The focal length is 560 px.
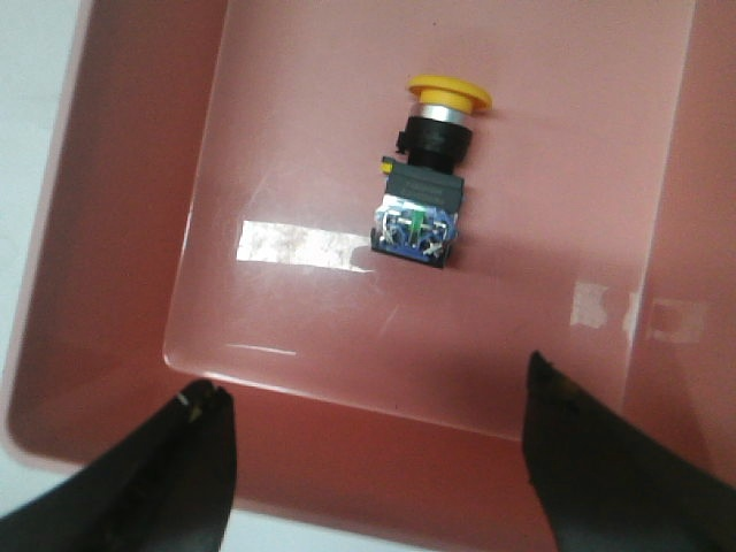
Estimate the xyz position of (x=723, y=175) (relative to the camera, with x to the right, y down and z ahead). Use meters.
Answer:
(0.138, -0.033, 0.219)

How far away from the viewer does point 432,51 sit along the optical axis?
0.903 feet

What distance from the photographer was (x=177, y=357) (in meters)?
0.272

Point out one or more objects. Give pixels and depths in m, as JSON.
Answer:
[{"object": "button", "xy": [426, 173], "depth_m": 0.243}, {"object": "pink bin", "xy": [127, 230], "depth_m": 0.229}]

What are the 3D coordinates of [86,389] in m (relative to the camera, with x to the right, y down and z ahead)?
(-0.103, 0.047, 0.211)

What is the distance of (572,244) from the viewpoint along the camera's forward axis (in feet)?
0.888

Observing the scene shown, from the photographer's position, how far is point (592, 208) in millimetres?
270

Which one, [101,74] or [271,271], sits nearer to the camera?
[101,74]

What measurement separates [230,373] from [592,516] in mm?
211

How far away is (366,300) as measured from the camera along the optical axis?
27.2 cm

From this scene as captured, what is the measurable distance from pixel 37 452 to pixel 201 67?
6.92 inches

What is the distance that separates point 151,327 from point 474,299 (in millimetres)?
151

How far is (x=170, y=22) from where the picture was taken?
232 mm

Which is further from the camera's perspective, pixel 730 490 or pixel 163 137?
pixel 163 137

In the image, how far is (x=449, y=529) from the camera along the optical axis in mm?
185

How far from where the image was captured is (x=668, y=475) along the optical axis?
75 millimetres

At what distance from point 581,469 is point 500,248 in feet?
0.624
